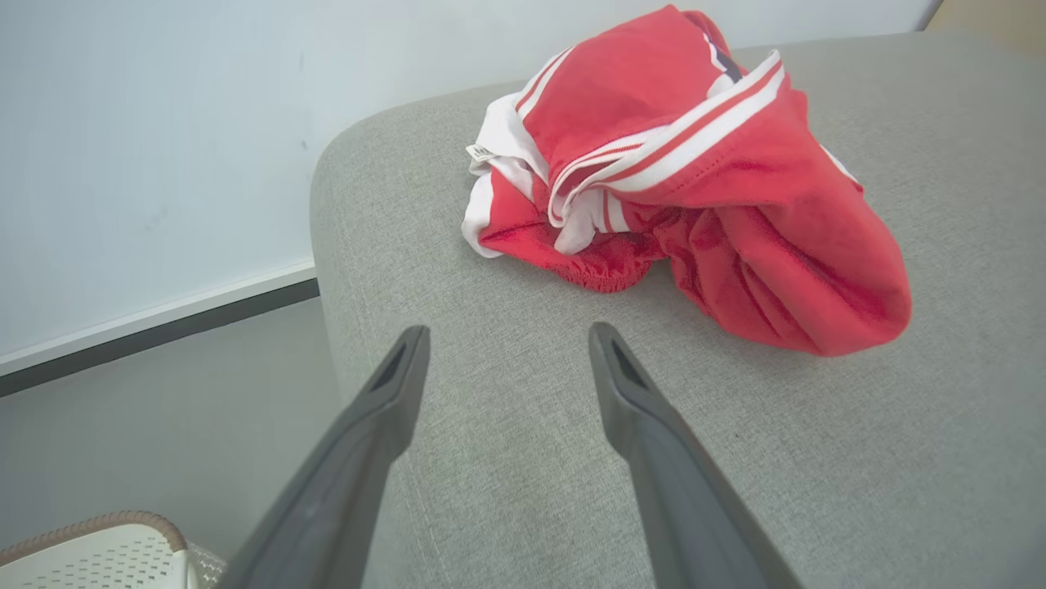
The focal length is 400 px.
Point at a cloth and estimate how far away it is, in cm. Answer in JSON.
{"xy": [651, 160], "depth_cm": 15.1}
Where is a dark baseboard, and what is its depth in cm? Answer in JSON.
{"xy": [288, 295], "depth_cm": 61.3}
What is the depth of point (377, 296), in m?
0.255
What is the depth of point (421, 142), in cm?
32.2
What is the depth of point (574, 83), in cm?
19.3
